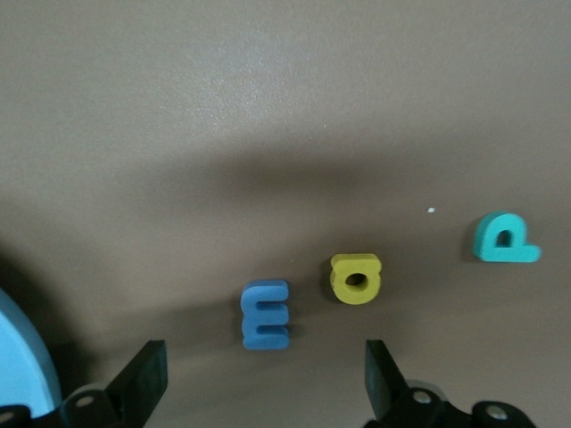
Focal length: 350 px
How far does the spot at pixel x=93, y=240 lie from the point of view of this shot? Answer: 17 cm
Report the depth value at the spot at pixel x=450, y=345. Answer: 20 cm
Figure out whether the spot at pixel x=549, y=121 or the spot at pixel x=351, y=412 is nearer the camera. Answer: the spot at pixel x=549, y=121
